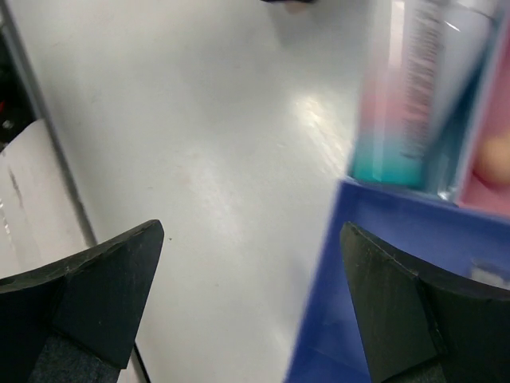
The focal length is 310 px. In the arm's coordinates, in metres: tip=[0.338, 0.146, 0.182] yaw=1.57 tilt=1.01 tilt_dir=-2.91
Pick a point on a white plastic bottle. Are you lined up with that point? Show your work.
White plastic bottle: at (468, 17)
Spot straight below the gripper: (317, 224)
Offset right in the image ~ 0.117 m
Offset up in the image ~ 0.135 m
Image right, in the arm's axes = (cos(yaw), sin(yaw)) = (cos(1.57), sin(1.57)) = (0.001, 1.000)
Image up, in the arm's axes = (-sin(yaw), cos(yaw)) = (-1.000, 0.001)
Move = offset right * image right + offset up * image up = 0.117 * (0.001, 1.000) + 0.135 * (-1.000, 0.001) = (-0.135, 0.117) m
Target = tip + move = (0.338, 0.146) + (-0.135, 0.117) = (0.203, 0.263) m
Length of the move = sqrt((-0.135)**2 + 0.117**2) = 0.179 m
Lined up (within 0.02 m)? 0.179 >= 0.02, so no
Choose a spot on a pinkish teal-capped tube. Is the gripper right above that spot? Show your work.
Pinkish teal-capped tube: at (394, 133)
Spot straight below the gripper: (317, 224)
Offset right in the image ~ 0.068 m
Offset up in the image ~ 0.058 m
Image right, in the arm's axes = (cos(yaw), sin(yaw)) = (cos(1.57), sin(1.57)) = (0.001, 1.000)
Image up, in the arm's axes = (-sin(yaw), cos(yaw)) = (-1.000, 0.001)
Move = offset right * image right + offset up * image up = 0.068 * (0.001, 1.000) + 0.058 * (-1.000, 0.001) = (-0.058, 0.068) m
Target = tip + move = (0.338, 0.146) + (-0.058, 0.068) = (0.280, 0.214) m
Length of the move = sqrt((-0.058)**2 + 0.068**2) = 0.089 m
Lined up (within 0.02 m)? 0.089 >= 0.02, so no
